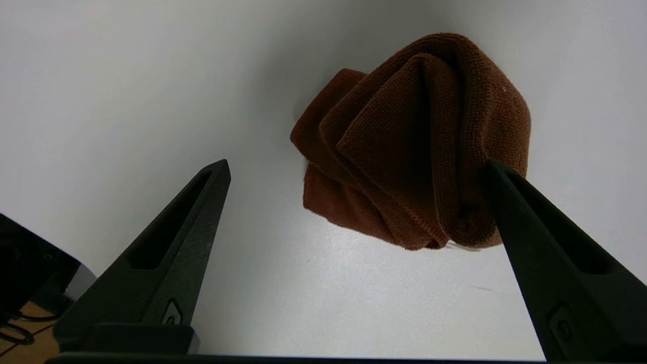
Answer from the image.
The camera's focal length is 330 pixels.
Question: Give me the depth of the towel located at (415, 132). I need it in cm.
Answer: That's 14.4 centimeters.

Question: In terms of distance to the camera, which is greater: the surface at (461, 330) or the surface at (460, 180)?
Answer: It's the surface at (461, 330).

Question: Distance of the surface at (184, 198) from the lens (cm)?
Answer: That's 10.2 centimeters.

